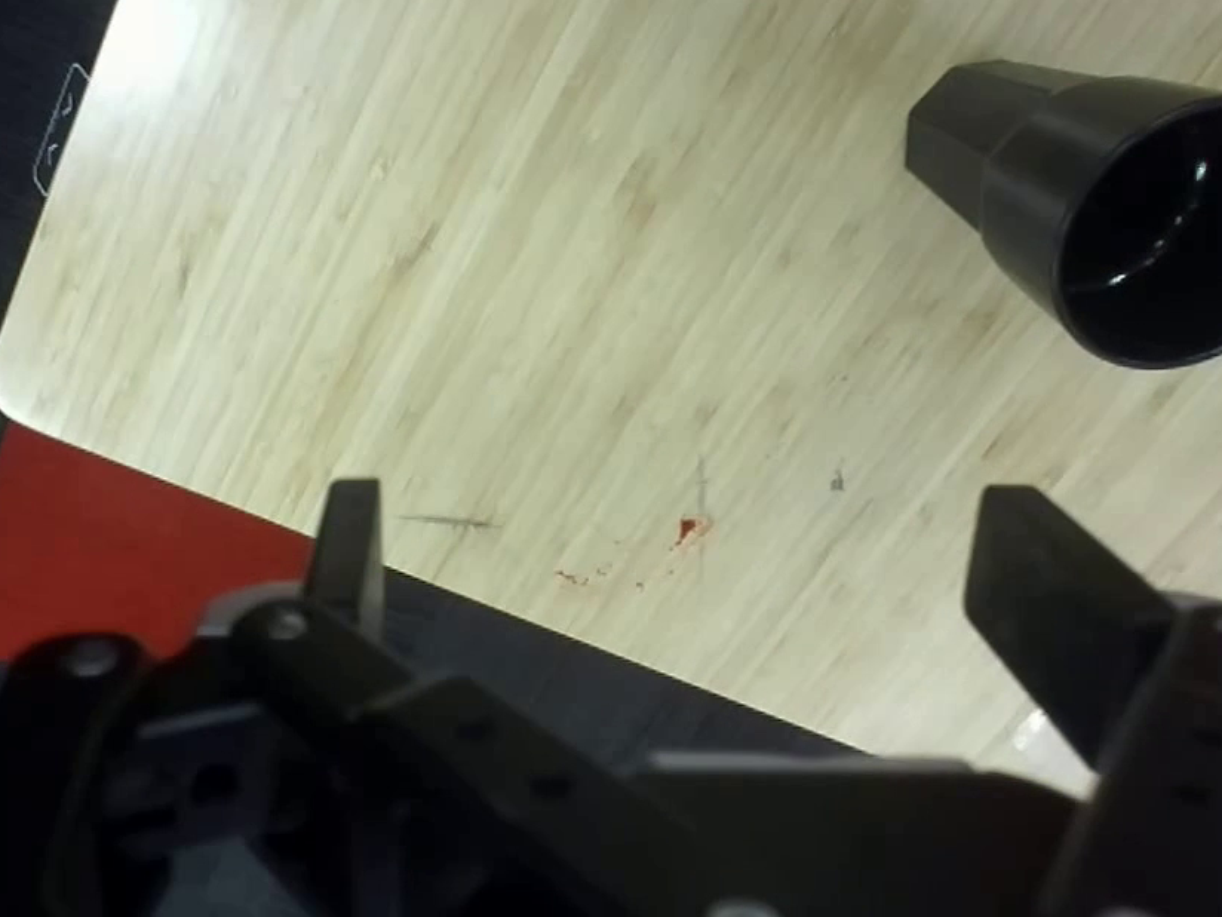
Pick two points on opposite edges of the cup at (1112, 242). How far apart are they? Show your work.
Actual size ≈ 7.8 cm
Edge pixels: (1097, 354), (1136, 78)
Apparent size = √((1136 - 1097)² + (354 - 78)²) = 279 px
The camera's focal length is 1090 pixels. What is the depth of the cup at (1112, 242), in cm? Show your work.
Depth = focal length · actual size / apparent size = 1090 · 7.8 / 279 = 30.5 cm
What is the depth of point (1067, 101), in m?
0.321
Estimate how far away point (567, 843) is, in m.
0.078
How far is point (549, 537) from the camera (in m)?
0.495
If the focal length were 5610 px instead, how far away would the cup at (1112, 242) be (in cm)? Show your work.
Depth = focal length · actual size / apparent size = 5610 · 7.8 / 279 = 156.8 cm
